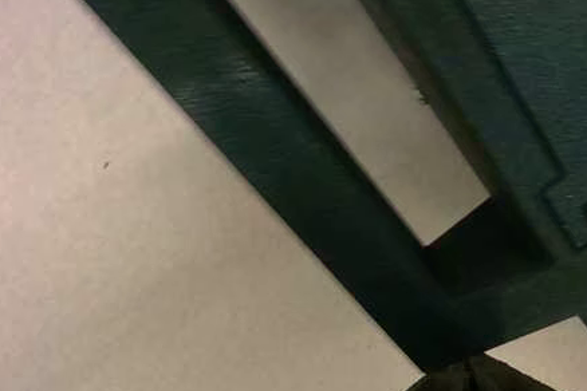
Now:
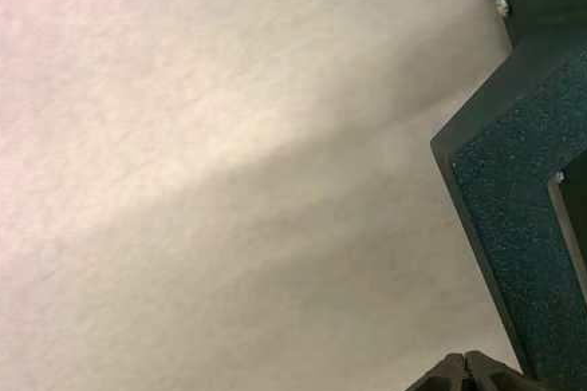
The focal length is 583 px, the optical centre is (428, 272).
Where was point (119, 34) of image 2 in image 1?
out of view
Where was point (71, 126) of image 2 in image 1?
out of view
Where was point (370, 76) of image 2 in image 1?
out of view
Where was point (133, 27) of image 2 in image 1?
out of view
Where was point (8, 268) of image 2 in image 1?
out of view
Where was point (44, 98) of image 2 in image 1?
out of view
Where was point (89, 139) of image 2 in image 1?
out of view
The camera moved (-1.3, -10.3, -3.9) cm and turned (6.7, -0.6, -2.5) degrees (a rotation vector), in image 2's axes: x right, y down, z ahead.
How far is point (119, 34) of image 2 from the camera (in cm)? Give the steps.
Match in image 1: out of view, so can't triangulate
Depth ≈ 16.4 cm
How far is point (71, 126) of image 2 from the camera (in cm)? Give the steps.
Match in image 1: out of view, so can't triangulate
Depth ≈ 17.0 cm
